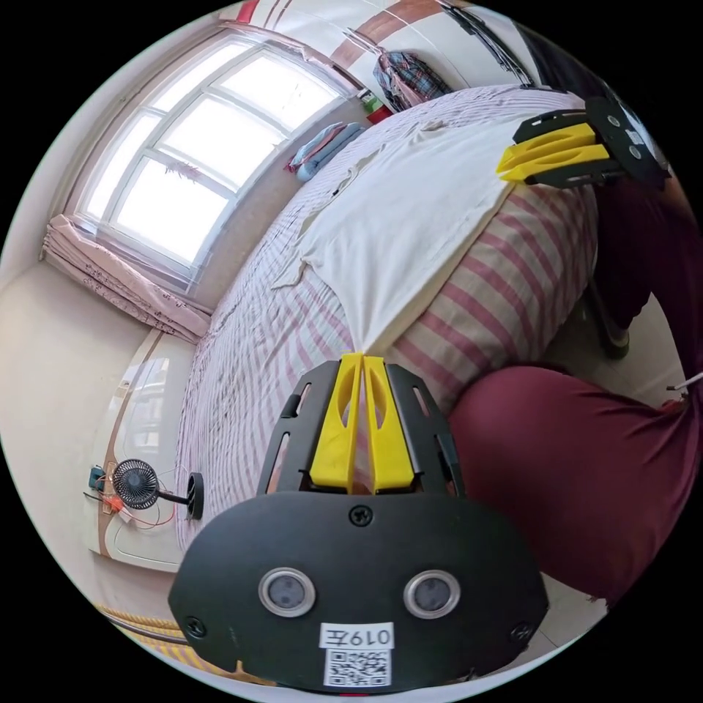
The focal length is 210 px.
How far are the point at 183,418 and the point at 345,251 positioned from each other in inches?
64.57

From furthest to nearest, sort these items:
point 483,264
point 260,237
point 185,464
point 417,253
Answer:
1. point 260,237
2. point 185,464
3. point 417,253
4. point 483,264

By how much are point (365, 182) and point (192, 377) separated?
178.0 centimetres

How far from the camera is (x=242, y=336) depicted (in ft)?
2.409

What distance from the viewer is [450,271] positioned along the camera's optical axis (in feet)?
0.664

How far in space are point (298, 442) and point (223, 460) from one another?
22.89 inches

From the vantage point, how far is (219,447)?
537 millimetres

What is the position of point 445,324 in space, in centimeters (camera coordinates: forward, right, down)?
(20.6, 9.6, -3.5)

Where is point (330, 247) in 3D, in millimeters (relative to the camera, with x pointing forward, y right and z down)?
(456, -59, -265)

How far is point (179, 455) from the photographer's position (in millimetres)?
977

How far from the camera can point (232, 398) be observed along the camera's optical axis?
22.71 inches

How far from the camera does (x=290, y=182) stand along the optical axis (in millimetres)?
1665

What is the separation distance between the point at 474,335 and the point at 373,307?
0.129m

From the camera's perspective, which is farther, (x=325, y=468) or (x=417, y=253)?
(x=417, y=253)

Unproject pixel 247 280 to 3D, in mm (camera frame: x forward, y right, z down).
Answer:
(1195, -699, -500)

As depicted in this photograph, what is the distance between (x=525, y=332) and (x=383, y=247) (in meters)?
0.240

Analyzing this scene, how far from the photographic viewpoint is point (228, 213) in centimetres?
164.3

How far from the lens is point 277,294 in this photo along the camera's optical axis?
0.625 meters

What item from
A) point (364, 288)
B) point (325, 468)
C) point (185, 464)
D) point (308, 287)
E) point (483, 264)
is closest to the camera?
point (325, 468)

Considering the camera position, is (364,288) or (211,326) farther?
(211,326)

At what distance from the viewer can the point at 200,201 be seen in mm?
1570

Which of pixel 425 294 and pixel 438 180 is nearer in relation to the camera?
pixel 425 294

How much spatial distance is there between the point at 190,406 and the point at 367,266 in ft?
4.929
